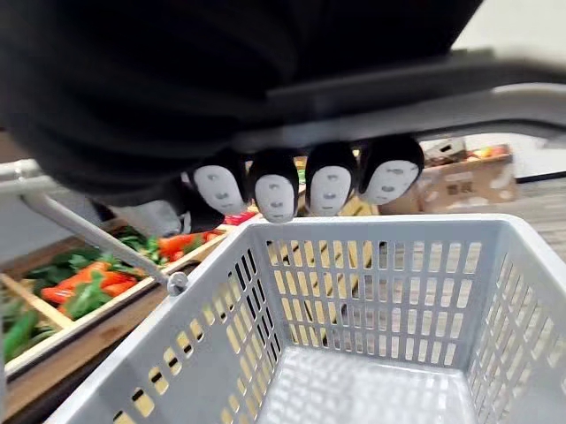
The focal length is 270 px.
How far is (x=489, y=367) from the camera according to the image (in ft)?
0.76

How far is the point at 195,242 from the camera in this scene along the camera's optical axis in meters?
0.69

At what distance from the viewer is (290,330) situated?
36.4 cm

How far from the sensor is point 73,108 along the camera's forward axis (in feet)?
0.16

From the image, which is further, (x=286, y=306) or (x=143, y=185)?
(x=286, y=306)

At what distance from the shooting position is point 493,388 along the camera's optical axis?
21.9 centimetres

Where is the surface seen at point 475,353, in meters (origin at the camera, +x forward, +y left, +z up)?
(0.268, -0.202, -0.133)

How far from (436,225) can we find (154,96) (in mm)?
262

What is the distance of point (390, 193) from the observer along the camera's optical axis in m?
0.09

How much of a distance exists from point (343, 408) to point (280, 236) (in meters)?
0.20

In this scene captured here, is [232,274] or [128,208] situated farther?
[232,274]

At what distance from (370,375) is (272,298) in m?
0.14

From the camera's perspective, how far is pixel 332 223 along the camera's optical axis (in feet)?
0.97

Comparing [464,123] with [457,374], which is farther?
[457,374]

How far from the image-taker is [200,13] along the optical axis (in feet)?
0.14

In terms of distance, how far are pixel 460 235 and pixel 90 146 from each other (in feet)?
0.90

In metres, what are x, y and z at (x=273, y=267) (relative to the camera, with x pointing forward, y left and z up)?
(0.322, 0.003, -0.054)
